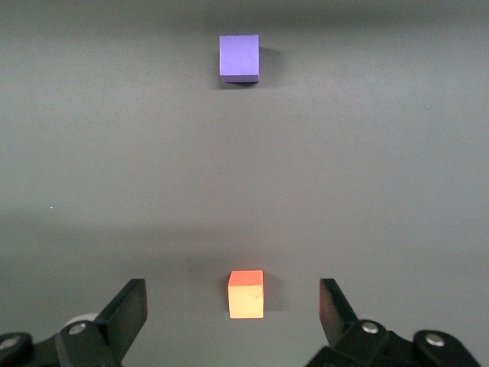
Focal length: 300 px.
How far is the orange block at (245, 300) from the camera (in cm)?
54.1
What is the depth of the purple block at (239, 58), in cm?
48.2
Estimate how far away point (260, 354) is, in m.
0.605
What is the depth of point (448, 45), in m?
0.497
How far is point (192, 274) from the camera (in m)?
0.587
